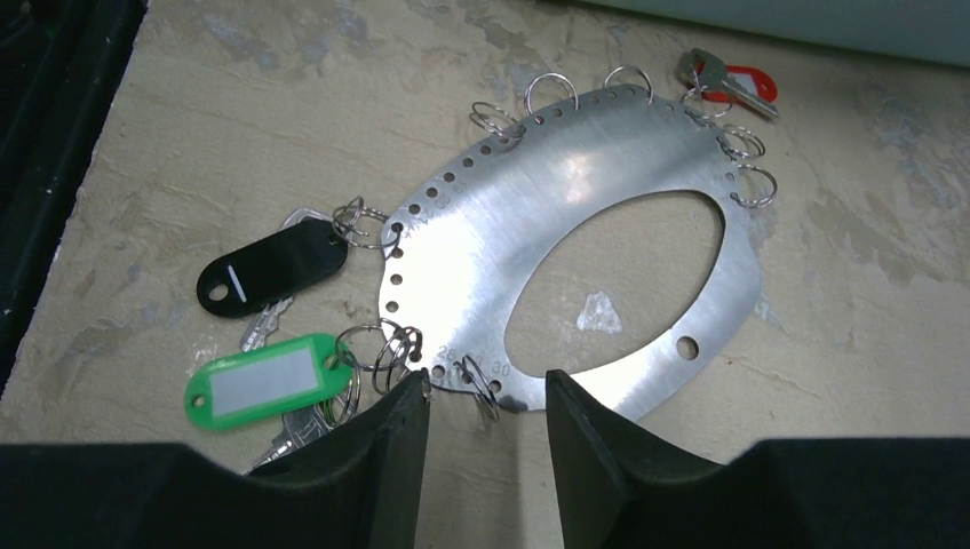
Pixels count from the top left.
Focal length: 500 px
Question: How long is the black-tagged key at 257,275, measured along its longest visible side? Tell me briefly.
Answer: Approximately 4.6 cm.

Question: how far away is the green-tagged key at 257,383 from the camera in this shot
Answer in a sentence.
Answer: The depth is 14.7 cm.

Question: Determine whether the green-tagged key at 257,383 is wider than 5 cm. (yes/no)
Answer: No.

Question: Determine whether the black-tagged key at 257,275 is narrower than 1 cm. (yes/no)
Answer: No.

Question: The black-tagged key at 257,275 or the small silver key at 715,80: which one is farther away from the camera? Answer in a sentence.
Answer: My answer is the small silver key.

